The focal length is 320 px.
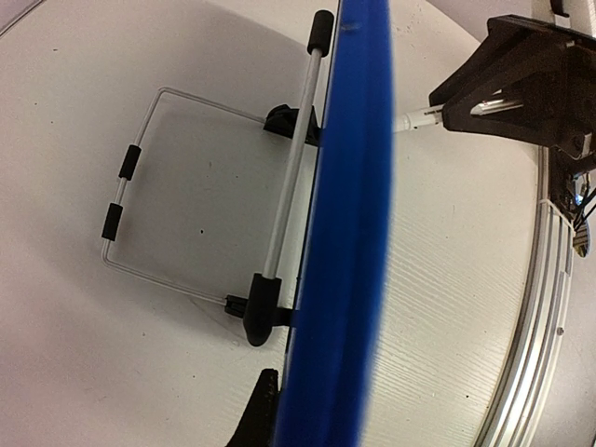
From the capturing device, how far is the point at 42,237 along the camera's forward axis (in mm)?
201

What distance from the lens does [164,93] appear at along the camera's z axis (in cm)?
26.1

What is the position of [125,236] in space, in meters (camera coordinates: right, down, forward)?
(-0.126, 0.014, 0.221)

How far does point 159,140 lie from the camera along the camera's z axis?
0.816 feet

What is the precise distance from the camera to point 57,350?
7.14 inches

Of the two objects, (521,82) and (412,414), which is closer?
(521,82)

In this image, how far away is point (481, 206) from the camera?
1.053 ft

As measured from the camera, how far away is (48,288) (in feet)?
0.631

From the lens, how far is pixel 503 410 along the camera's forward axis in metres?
0.249

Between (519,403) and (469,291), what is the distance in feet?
0.531

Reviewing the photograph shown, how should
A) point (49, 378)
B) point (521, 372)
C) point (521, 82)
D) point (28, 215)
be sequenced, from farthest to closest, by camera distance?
1. point (521, 372)
2. point (28, 215)
3. point (49, 378)
4. point (521, 82)

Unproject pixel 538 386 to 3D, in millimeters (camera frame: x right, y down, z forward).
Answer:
(305, 206, 267)

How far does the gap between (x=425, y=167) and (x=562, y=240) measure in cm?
27.6

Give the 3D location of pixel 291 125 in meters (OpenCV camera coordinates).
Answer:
(0.002, -0.079, 0.263)

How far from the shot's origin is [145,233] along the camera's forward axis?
0.741 feet

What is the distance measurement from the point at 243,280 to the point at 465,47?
0.492 m

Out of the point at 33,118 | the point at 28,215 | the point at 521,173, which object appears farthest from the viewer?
the point at 521,173

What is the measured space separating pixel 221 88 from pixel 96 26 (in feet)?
0.583

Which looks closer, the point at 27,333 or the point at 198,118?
the point at 27,333

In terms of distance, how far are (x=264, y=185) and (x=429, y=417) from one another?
264 mm

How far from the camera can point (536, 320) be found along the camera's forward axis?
0.292 metres

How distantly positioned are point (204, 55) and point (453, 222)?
30.8 centimetres

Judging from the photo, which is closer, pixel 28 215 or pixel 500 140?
pixel 28 215
